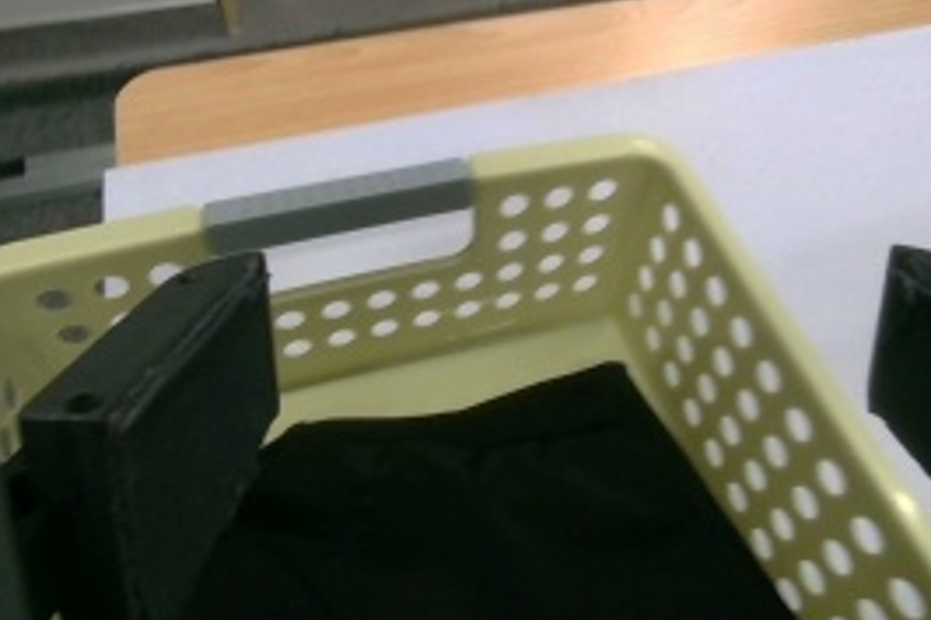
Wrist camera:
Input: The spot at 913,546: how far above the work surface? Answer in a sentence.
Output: It's 3 inches up.
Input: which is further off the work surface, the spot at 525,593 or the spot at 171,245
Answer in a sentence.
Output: The spot at 171,245 is higher.
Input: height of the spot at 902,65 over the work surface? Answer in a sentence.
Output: It's 0 inches up.
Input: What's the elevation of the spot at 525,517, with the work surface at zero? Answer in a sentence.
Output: It's 1 inch up.
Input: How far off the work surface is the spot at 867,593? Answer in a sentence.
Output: It's 2 inches up.
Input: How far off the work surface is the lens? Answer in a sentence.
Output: It's 10 inches up.
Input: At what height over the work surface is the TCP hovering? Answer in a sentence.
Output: The drop is 6 inches.
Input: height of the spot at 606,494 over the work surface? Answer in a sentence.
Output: Its height is 1 inch.
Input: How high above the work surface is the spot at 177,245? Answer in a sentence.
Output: It's 3 inches up.
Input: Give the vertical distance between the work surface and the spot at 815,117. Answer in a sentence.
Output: It's 0 inches up.
